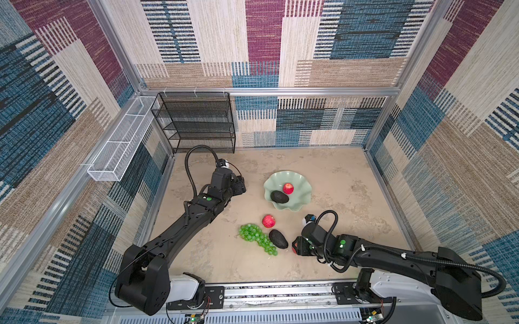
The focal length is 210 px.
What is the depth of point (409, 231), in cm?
93.8
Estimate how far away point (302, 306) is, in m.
0.734
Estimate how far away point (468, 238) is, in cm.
66.4
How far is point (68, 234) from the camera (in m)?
0.603
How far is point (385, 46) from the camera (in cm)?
83.8
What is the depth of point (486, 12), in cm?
59.7
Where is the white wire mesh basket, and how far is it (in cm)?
(110, 164), 71.3 cm
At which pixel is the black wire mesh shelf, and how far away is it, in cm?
(191, 122), 112.1 cm
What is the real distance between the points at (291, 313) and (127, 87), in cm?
111.7
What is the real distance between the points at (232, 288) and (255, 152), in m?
0.710
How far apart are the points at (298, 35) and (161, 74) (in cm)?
60.6
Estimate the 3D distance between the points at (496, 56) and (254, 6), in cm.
74.1
